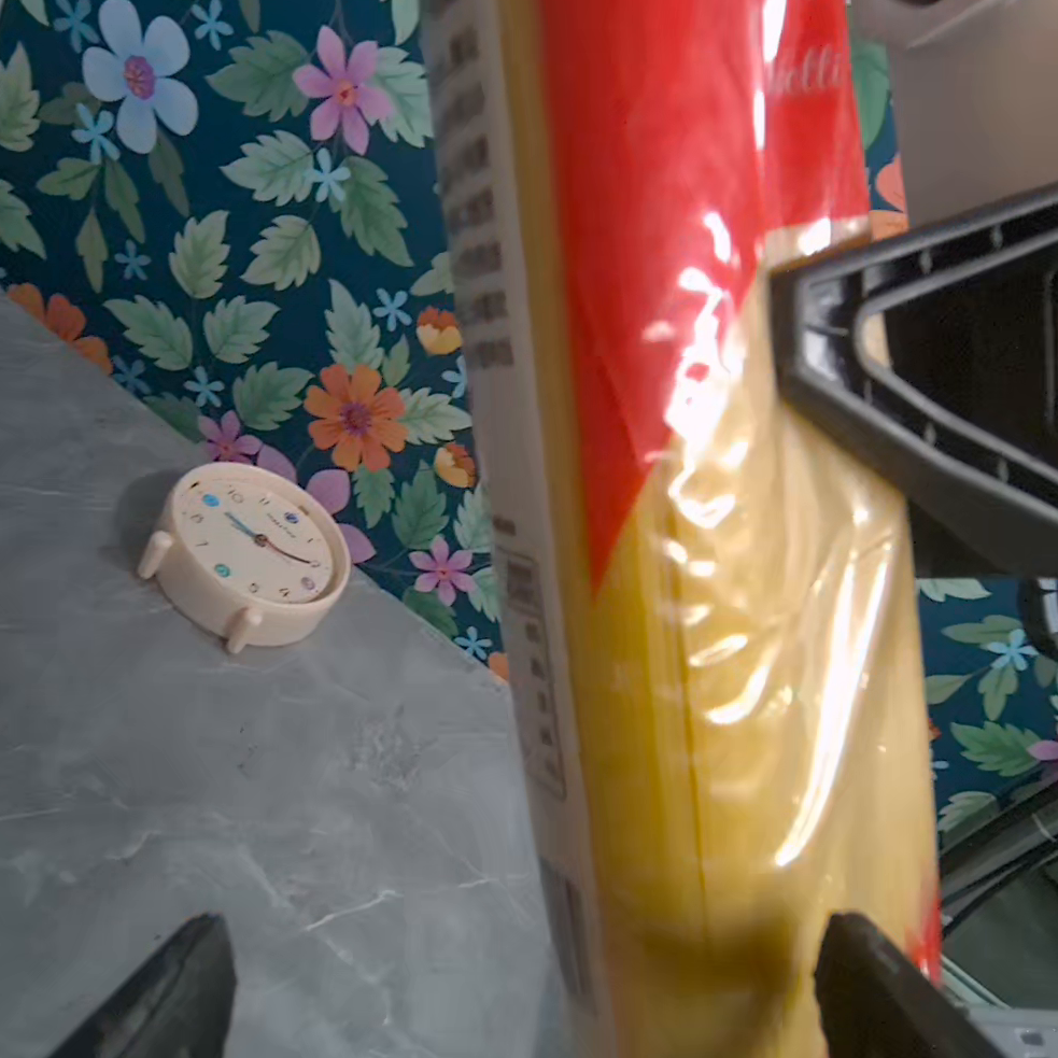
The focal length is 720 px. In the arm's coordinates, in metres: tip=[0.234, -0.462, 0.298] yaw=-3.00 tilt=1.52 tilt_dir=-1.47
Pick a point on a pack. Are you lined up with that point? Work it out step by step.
Pack: pixel (717, 562)
Where the gripper would land if lowered vertically: below the image
Offset right in the image ≈ -0.006 m
Offset up in the image ≈ 0.019 m
Image right, in the arm's axes = (cos(yaw), sin(yaw)) = (cos(-3.00), sin(-3.00)) = (-0.990, -0.141)
Image up, in the arm's axes = (-sin(yaw), cos(yaw)) = (0.141, -0.990)
Move = offset right × image right + offset up × image up = -0.006 × (-0.990, -0.141) + 0.019 × (0.141, -0.990) = (0.009, -0.018) m
Goal = tip + move = (0.234, -0.462) + (0.009, -0.018) = (0.243, -0.480) m
Length of the move = √(0.009² + (-0.018)²) = 0.02012 m
Lined up (within 0.02 m)? 0.02012 ≥ 0.02, so no
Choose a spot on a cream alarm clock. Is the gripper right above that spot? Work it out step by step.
Cream alarm clock: pixel (254, 551)
Where the gripper would land if lowered vertically: below the image
Offset right in the image ≈ -0.059 m
Offset up in the image ≈ 0.346 m
Image right, in the arm's axes = (cos(yaw), sin(yaw)) = (cos(-3.00), sin(-3.00)) = (-0.990, -0.141)
Image up, in the arm's axes = (-sin(yaw), cos(yaw)) = (0.141, -0.990)
Move = offset right × image right + offset up × image up = -0.059 × (-0.990, -0.141) + 0.346 × (0.141, -0.990) = (0.107, -0.334) m
Goal = tip + move = (0.234, -0.462) + (0.107, -0.334) = (0.341, -0.796) m
Length of the move = √(0.107² + (-0.334)²) = 0.351 m
Lined up (within 0.02 m)? 0.351 ≥ 0.02, so no
